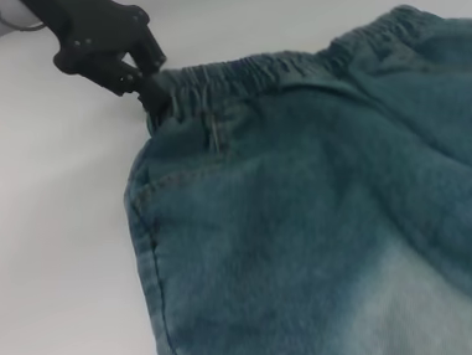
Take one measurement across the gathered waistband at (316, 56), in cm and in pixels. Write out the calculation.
Physical span ~ 21.1 cm
Opposite edges: (172, 96), (436, 23)
Span in pixels = sqrt((436 - 172)**2 + (96 - 23)**2) = 274 px
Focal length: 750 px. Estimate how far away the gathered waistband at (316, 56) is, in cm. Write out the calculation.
Depth = focal length * physical span / span in pixels = 750 * 21.1 / 274 = 57.8 cm
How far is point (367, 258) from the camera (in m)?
0.39
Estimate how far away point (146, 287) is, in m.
0.41
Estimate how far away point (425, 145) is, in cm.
45.9
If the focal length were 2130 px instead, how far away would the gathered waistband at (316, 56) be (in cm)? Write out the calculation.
Depth = focal length * physical span / span in pixels = 2130 * 21.1 / 274 = 164.0 cm
